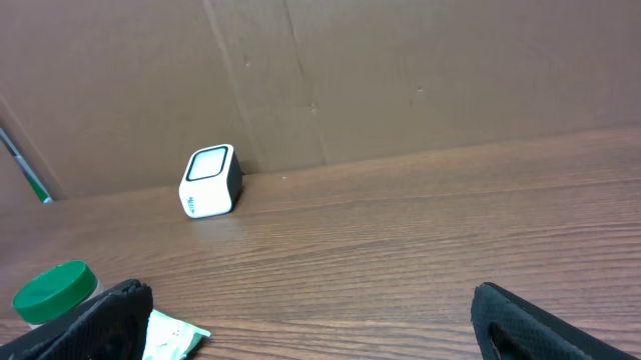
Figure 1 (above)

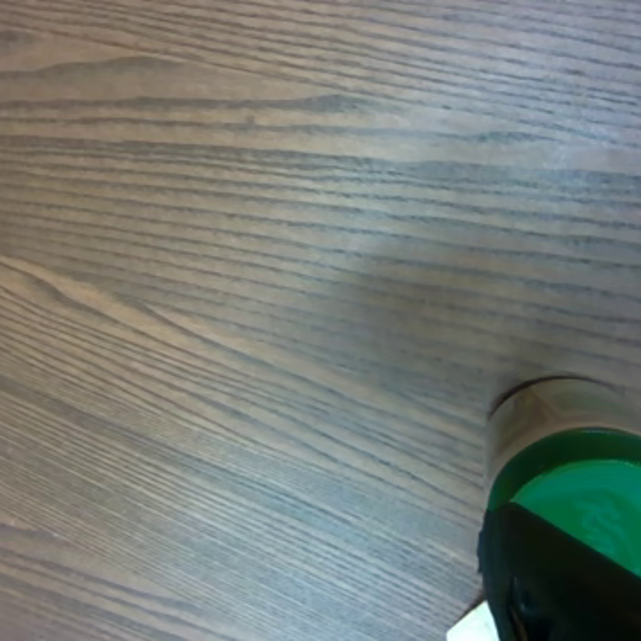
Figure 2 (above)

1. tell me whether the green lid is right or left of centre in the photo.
Right.
